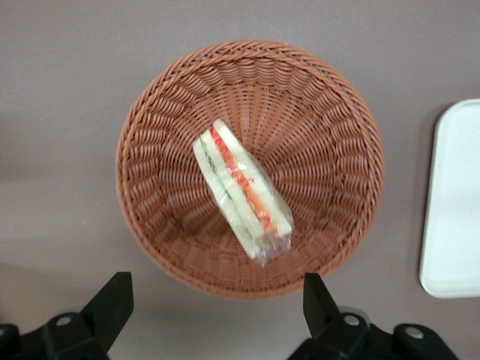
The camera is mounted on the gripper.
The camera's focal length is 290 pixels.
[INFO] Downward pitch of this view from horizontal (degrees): 75
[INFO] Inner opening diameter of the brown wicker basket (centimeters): 27.3
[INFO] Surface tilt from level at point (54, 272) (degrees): 0
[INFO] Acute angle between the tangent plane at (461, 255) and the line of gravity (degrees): 90
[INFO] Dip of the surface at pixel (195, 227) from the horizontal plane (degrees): 6
